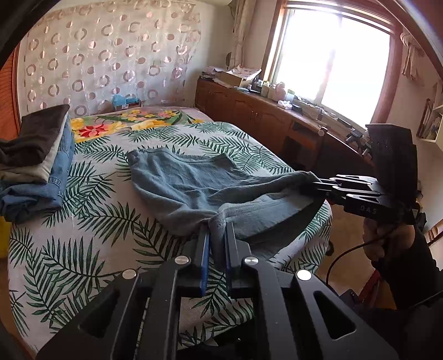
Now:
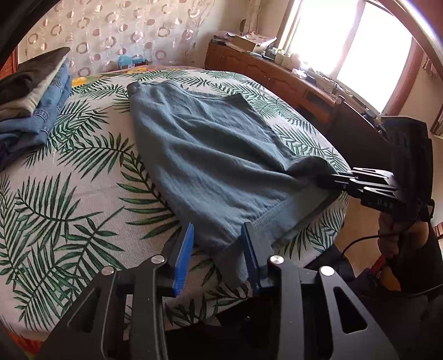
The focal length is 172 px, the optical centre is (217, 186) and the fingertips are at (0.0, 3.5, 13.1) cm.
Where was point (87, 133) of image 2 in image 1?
[99, 201]
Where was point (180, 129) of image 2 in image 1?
[176, 199]
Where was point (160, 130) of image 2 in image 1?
[160, 201]
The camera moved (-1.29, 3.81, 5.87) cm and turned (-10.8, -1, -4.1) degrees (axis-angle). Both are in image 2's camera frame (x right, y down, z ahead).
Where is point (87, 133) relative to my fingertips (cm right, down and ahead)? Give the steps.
In image 1: (99, 201)
Lens distortion: too large to triangulate
Estimated depth ≈ 17.5 cm
Right of the camera ≈ -17.5 cm
Down from the camera ≈ -7.2 cm
From the fingertips = (right, down, depth) − fingertips = (-17.5, -7.2, 17.5) − (0.0, 3.5, 13.1) = (-17.5, -10.7, 4.4) cm
Between the fingers? no
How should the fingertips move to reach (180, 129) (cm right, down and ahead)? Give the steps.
In image 1: (176, 199)
Lens distortion: too large to triangulate
Estimated depth ≈ 19.0 cm
Right of the camera ≈ -4.2 cm
Down from the camera ≈ -6.7 cm
From the fingertips = (right, down, depth) − fingertips = (-4.2, -6.7, 19.0) − (0.0, 3.5, 13.1) = (-4.2, -10.2, 5.9) cm
Between the fingers? no
